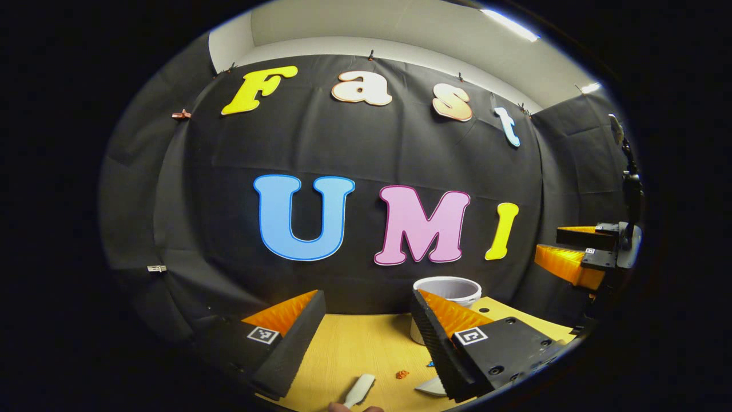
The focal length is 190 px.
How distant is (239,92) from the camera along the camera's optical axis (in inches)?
17.71

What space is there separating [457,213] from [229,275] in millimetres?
854

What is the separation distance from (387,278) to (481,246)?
409 mm

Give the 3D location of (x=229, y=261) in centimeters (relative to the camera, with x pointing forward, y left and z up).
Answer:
(47.7, 46.8, -20.3)

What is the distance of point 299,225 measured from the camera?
51.6 centimetres

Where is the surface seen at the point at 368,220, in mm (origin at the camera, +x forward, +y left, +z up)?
(560, -9, -36)

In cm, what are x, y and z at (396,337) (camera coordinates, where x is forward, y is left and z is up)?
(49.0, -10.9, -51.0)

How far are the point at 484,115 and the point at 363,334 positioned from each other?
3.732 ft

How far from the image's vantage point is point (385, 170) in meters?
0.559

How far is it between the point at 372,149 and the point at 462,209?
1.293 ft

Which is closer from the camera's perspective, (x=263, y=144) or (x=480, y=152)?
(x=263, y=144)

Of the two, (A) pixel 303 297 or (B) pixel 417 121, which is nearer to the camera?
(A) pixel 303 297

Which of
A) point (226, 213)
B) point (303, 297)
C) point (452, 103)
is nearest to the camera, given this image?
point (303, 297)

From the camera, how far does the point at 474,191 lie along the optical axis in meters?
0.600

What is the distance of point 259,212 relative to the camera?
1.588ft

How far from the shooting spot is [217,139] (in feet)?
1.455

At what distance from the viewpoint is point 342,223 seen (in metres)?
0.535

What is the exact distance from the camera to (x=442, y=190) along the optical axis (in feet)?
1.907

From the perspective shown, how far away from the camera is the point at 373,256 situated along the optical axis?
571 millimetres

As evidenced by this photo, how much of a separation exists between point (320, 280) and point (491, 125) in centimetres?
101.1

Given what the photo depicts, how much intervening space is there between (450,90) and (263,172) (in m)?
0.849

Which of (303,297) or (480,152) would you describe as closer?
(303,297)

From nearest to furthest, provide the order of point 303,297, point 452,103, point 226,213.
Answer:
1. point 303,297
2. point 226,213
3. point 452,103
